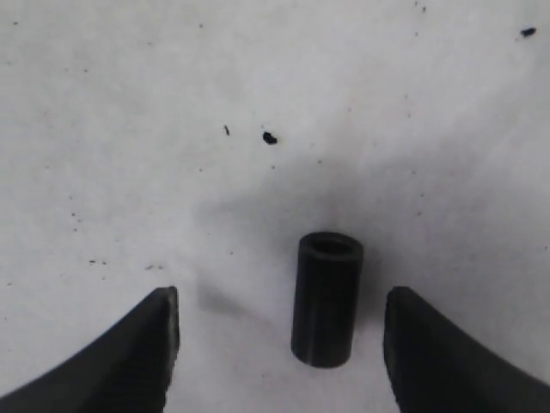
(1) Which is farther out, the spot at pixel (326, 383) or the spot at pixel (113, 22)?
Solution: the spot at pixel (326, 383)
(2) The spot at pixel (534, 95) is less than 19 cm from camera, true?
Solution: yes
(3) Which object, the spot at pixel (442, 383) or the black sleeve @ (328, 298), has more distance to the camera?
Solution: the black sleeve @ (328, 298)
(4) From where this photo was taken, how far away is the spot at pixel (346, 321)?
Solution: 11.8 cm
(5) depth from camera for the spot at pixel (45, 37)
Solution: 12.0 cm
